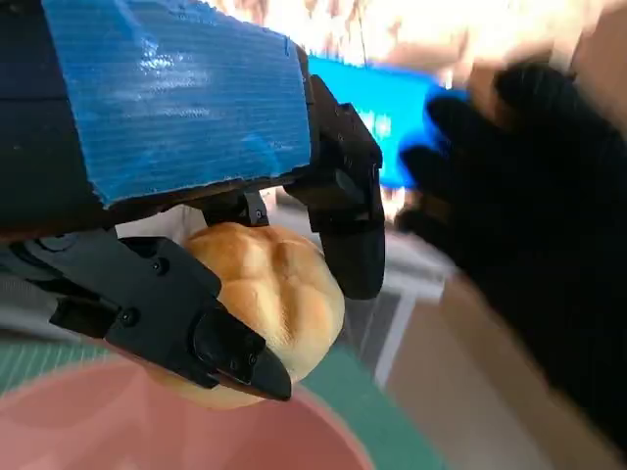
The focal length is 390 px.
Is the point at <488, 411> more in the foreground than the point at <391, 335>?
no
please estimate depth for the point at <44, 419>
19.8 cm
The point at <477, 395> — depth?
179.8 cm
the camera and the point at <114, 375> more than 10 cm apart?
yes
